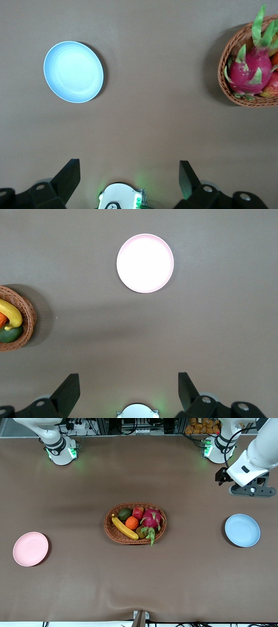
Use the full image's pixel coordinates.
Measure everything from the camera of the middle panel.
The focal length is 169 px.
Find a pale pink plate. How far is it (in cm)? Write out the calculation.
Location: (144, 263)
Opposite edges: (145, 233), (145, 293)
Span in the image = 293 - 233 = 60 px
Actual span ~ 19.8 cm
Distance from the camera = focal length * actual span / span in the image = 169 * 19.8 / 60 = 55.8 cm
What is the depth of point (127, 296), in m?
0.625
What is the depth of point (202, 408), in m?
0.095
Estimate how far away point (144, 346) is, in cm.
66.9
